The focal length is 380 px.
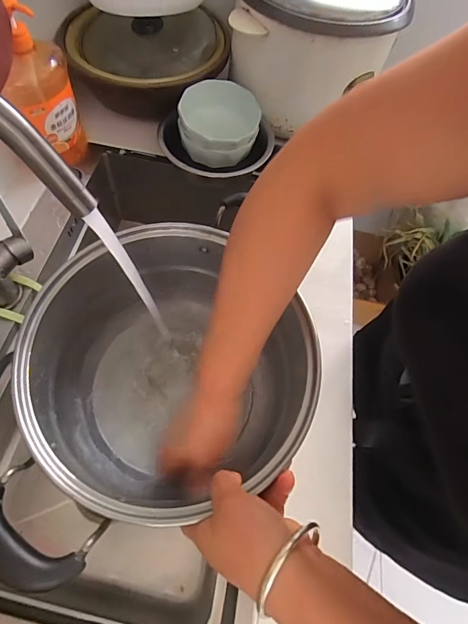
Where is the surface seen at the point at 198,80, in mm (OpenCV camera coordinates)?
(-65, -419, 601)

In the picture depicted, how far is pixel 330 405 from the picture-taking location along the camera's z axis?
53.9cm

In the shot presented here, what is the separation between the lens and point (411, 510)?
0.565 m

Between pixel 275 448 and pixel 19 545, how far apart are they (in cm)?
25.9

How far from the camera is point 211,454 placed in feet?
1.192

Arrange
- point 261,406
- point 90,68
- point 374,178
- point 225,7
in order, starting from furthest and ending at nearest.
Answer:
point 225,7
point 90,68
point 261,406
point 374,178

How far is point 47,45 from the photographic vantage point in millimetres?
482

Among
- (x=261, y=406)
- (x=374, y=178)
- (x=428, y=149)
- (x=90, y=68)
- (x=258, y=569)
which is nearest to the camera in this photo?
(x=428, y=149)

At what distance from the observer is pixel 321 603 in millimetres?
280

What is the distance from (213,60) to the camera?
24.28 inches

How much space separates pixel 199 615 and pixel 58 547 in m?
0.192

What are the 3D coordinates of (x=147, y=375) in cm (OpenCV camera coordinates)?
(-12.1, 7.3, 52.9)

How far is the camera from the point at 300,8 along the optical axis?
1.625 feet

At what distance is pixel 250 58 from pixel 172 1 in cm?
16.5

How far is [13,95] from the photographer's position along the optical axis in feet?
1.541

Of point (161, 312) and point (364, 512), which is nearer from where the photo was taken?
point (161, 312)

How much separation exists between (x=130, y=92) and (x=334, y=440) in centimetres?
62.9

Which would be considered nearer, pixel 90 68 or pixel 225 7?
pixel 90 68

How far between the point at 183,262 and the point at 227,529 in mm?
301

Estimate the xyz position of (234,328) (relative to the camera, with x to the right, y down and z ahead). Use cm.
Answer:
(-0.2, 0.7, 33.6)

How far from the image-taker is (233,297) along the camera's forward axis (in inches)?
12.86

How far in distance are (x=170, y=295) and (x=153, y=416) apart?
6.37 inches
